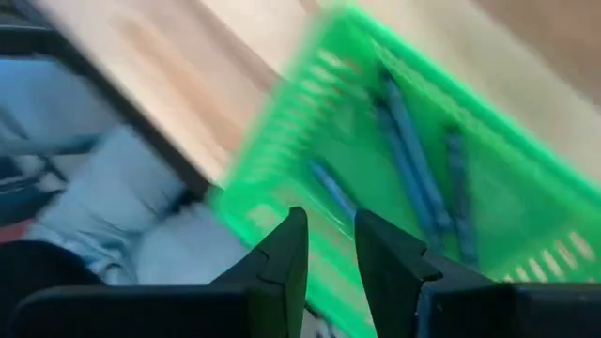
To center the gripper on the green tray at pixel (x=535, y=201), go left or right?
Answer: Right
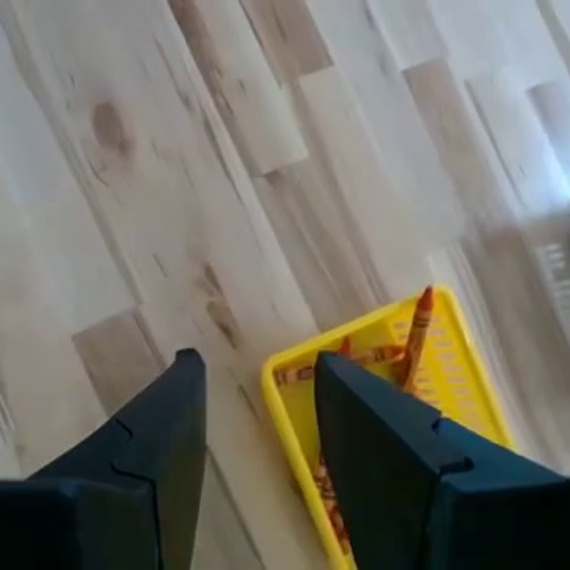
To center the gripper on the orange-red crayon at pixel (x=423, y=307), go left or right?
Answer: Right
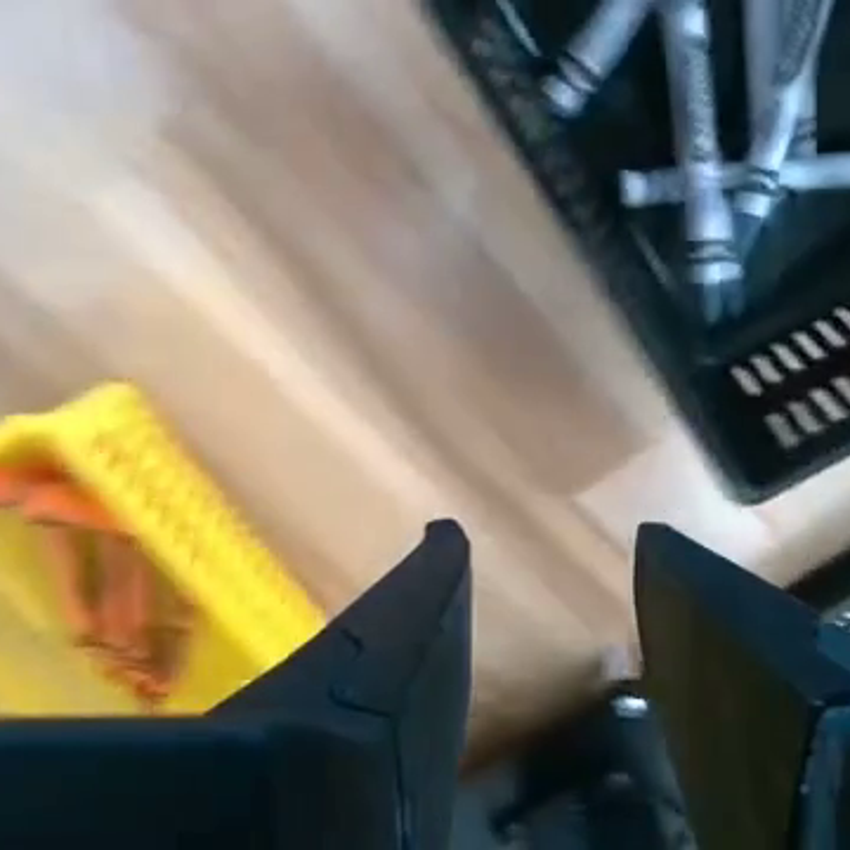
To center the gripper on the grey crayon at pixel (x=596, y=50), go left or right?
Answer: Right
